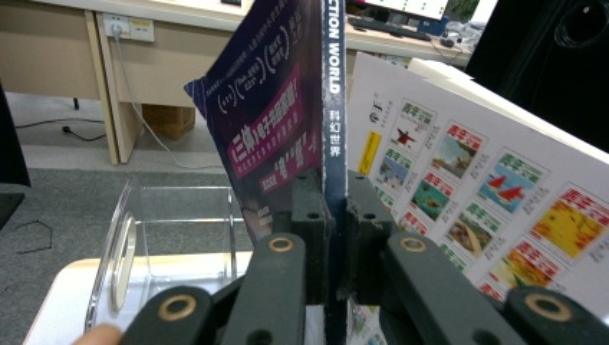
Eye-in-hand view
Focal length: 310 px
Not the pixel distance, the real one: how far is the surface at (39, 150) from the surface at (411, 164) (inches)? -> About 72.4 inches.
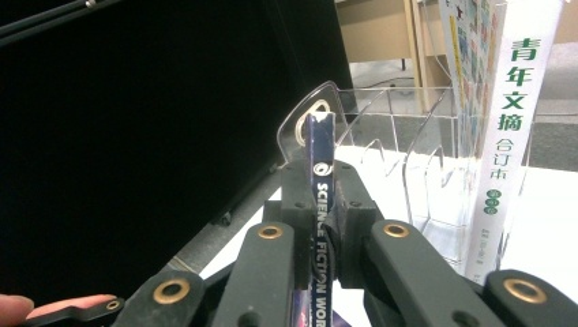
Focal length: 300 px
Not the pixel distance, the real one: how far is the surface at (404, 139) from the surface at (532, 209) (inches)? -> About 6.9 inches.
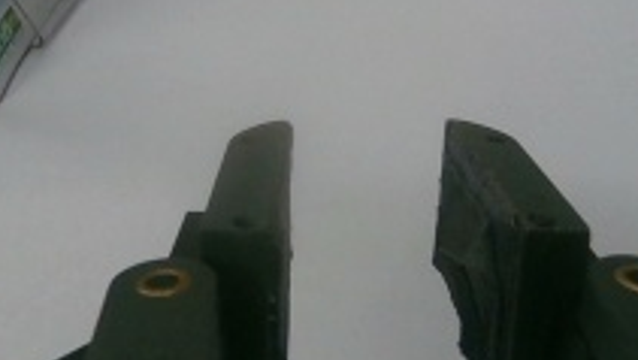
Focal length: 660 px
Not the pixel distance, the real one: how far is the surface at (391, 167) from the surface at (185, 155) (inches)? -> About 3.7 inches.
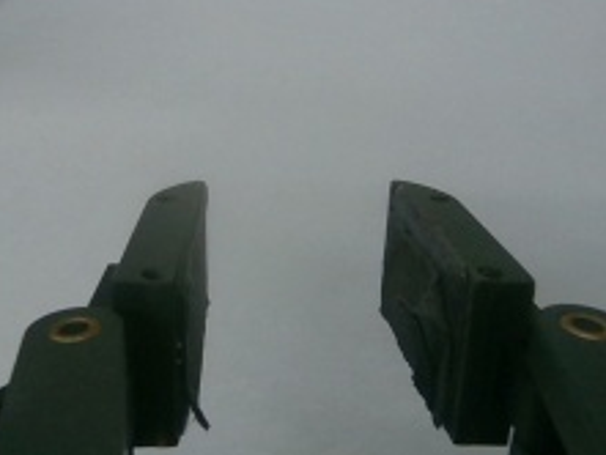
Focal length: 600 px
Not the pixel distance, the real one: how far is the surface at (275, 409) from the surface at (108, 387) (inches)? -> About 3.9 inches.
